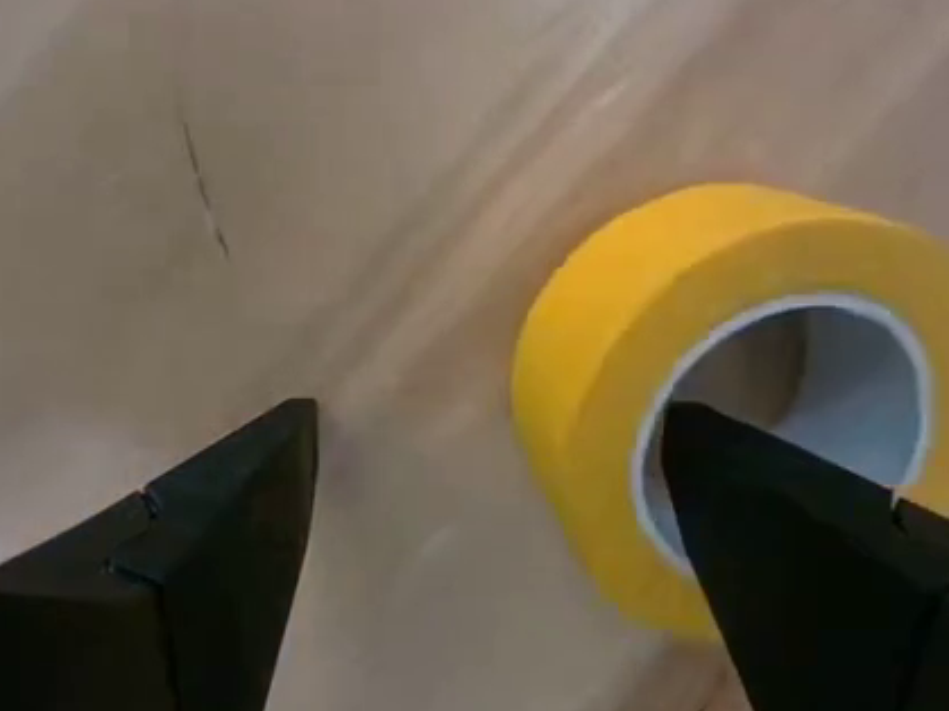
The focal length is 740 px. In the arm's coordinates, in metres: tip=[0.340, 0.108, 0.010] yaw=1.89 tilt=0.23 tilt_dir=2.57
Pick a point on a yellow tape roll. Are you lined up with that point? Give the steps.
Yellow tape roll: at (723, 257)
Spot straight below the gripper: (483, 436)
Offset right in the image ~ 0.022 m
Offset up in the image ~ 0.031 m
Image right, in the arm's axes = (cos(yaw), sin(yaw)) = (cos(1.89), sin(1.89)) = (-0.314, 0.949)
Image up, in the arm's axes = (-sin(yaw), cos(yaw)) = (-0.949, -0.314)
Move = offset right * image right + offset up * image up = 0.022 * (-0.314, 0.949) + 0.031 * (-0.949, -0.314) = (-0.036, 0.011) m
New position = tip + move = (0.340, 0.108) + (-0.036, 0.011) = (0.304, 0.119) m
Length of the move = sqrt((-0.036)**2 + 0.011**2) = 0.038 m
Lined up (within 0.02 m)? 0.038 >= 0.02, so no
